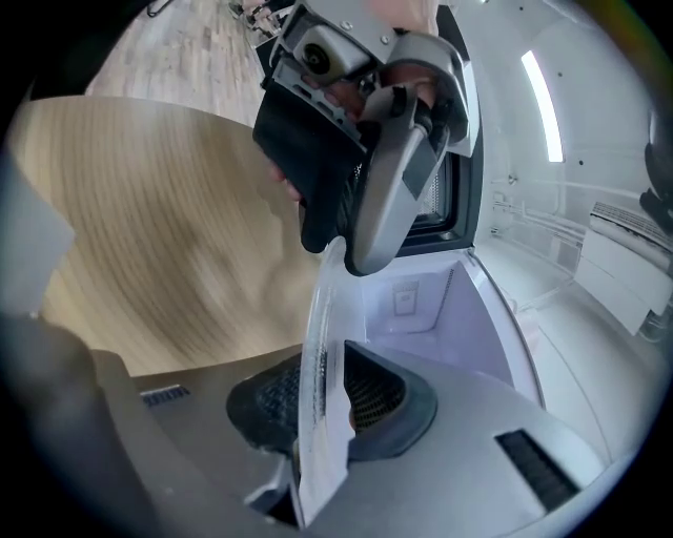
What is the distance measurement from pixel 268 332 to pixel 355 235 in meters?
0.12

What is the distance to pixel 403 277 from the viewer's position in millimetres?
265

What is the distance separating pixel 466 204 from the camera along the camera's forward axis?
0.18 metres

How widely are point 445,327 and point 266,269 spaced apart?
362mm

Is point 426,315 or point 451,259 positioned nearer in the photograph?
point 451,259

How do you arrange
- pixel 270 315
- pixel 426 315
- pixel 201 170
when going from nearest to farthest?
pixel 201 170, pixel 270 315, pixel 426 315

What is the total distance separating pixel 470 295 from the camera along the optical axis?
0.628 ft

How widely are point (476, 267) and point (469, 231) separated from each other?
0.183 ft

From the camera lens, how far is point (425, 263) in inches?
9.44

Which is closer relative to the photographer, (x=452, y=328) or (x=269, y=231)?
(x=269, y=231)

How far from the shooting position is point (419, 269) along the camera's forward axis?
24.7 cm

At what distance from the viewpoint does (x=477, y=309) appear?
0.17 metres

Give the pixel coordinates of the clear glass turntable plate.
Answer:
(322, 337)

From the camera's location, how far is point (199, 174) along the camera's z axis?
85mm

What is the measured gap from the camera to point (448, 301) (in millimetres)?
271

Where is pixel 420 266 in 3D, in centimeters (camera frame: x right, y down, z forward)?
(13.6, 0.3, 24.3)

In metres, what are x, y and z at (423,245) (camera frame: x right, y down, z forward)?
(0.135, -0.030, 0.231)

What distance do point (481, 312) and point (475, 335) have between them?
3.7 centimetres
